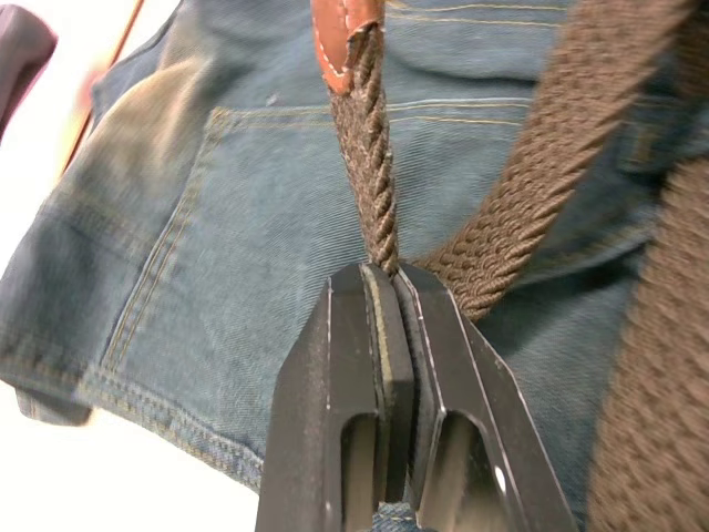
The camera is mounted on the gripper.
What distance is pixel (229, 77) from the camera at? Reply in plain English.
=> Relative to the camera, pixel (229, 77) sits at a depth of 237 mm.
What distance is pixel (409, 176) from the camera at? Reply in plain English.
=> Relative to the camera, pixel (409, 176) sits at a depth of 159 mm.
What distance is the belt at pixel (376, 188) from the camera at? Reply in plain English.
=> Relative to the camera, the belt at pixel (376, 188) sits at a depth of 87 mm.
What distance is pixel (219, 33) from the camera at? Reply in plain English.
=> Relative to the camera, pixel (219, 33) sits at a depth of 238 mm.
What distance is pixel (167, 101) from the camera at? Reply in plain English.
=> Relative to the camera, pixel (167, 101) sits at a depth of 239 mm.
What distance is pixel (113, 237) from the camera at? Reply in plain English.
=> Relative to the camera, pixel (113, 237) sits at a depth of 229 mm.
